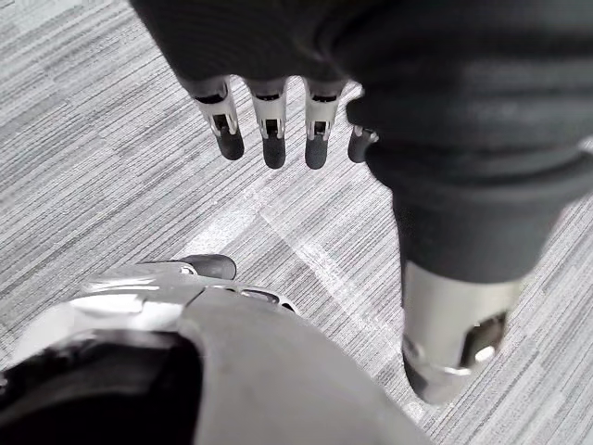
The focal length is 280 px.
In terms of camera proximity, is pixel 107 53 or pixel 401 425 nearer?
pixel 401 425

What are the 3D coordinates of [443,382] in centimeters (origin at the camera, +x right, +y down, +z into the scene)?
(3.9, 4.3, 7.9)

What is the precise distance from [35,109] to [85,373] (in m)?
0.608

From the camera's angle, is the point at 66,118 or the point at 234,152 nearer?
the point at 234,152

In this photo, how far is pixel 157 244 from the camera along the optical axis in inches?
21.23

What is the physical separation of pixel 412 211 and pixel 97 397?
0.154 metres

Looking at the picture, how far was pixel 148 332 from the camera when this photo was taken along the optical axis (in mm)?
157

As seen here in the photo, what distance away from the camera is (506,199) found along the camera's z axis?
0.157 feet

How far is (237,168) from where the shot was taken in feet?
1.900

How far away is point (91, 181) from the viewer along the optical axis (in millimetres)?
523

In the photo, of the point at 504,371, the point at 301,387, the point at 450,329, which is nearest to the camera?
the point at 450,329

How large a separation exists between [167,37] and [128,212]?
0.549m

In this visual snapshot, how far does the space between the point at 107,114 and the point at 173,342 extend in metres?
0.568

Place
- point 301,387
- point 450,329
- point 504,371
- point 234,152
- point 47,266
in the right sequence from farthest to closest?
point 504,371 > point 47,266 > point 234,152 > point 301,387 > point 450,329

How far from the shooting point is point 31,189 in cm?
50.0

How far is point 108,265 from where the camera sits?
0.518 meters

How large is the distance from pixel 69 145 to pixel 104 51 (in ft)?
0.634

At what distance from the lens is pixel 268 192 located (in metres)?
0.588

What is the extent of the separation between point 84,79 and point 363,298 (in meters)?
0.704

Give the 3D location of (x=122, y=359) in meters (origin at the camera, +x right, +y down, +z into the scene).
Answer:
(-0.092, 0.065, 0.141)

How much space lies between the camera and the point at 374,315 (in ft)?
2.023

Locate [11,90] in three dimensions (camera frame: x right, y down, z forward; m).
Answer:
(-0.528, -0.252, 0.495)
